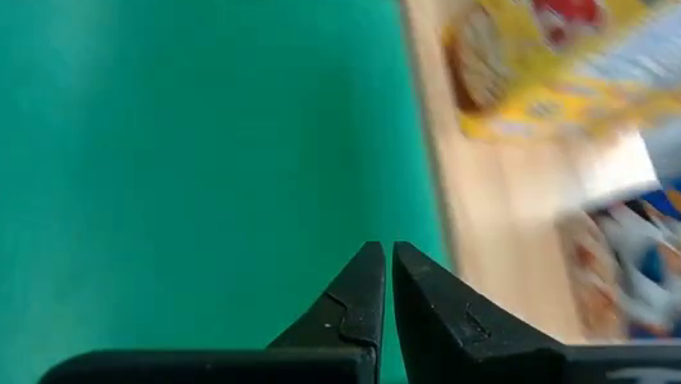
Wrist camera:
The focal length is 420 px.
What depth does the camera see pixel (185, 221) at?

Around 29.8 centimeters

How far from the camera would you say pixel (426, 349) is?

Around 7.3 centimeters

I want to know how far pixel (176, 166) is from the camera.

Around 30.7 centimeters

